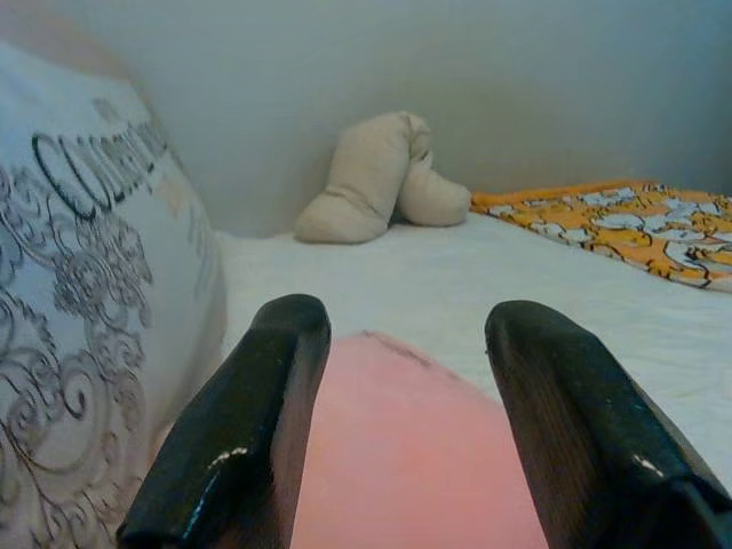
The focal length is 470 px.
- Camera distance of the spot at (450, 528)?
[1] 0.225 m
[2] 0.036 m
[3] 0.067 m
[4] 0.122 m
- [1]
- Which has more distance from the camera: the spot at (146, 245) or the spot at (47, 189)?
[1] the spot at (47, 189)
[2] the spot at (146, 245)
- [2]
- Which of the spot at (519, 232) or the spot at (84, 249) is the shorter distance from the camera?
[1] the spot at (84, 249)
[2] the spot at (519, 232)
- [1]
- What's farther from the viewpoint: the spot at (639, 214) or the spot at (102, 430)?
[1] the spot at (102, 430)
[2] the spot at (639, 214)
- [2]
